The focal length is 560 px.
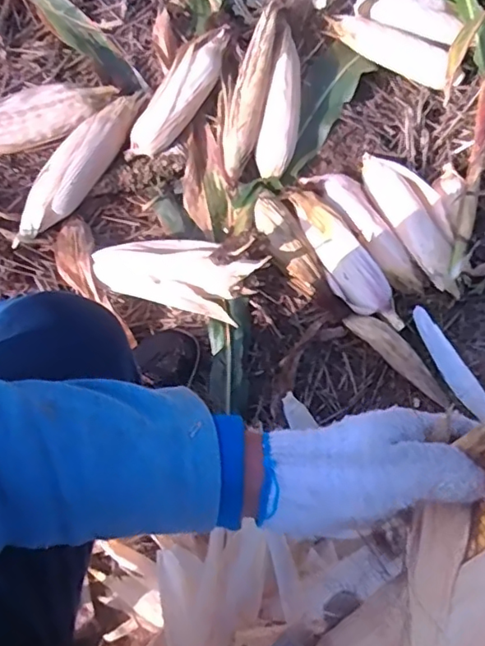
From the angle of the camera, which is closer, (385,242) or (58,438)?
(58,438)

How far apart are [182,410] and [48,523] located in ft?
0.32

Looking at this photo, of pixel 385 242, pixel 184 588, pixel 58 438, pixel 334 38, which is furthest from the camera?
pixel 334 38

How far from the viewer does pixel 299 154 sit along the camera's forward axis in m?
0.94

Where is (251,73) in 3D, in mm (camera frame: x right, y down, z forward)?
(12, -391, 870)

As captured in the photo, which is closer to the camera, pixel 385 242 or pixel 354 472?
pixel 354 472

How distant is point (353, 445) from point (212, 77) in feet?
2.46

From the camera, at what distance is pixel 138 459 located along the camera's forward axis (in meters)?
0.30

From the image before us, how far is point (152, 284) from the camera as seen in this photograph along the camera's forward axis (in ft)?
2.68

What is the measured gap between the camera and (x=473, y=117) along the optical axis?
3.139 ft

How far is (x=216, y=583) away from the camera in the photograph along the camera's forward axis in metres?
0.67

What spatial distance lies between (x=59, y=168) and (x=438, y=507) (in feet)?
2.40

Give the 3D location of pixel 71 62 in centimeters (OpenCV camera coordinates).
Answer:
(-29.7, -45.3, 94.2)

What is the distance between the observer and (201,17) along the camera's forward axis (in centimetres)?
94.0

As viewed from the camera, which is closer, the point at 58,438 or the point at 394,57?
the point at 58,438

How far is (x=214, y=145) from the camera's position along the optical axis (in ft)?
2.98

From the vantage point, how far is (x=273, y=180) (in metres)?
0.89

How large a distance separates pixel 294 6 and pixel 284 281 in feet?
1.56

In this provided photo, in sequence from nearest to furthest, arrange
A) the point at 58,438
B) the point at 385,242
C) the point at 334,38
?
the point at 58,438
the point at 385,242
the point at 334,38

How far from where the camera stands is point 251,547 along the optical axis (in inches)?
26.49

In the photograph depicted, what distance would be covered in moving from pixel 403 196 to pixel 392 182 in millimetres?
32

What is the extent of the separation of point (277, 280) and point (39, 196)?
15.28 inches

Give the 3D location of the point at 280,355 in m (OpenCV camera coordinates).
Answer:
(0.057, 0.049, 0.869)
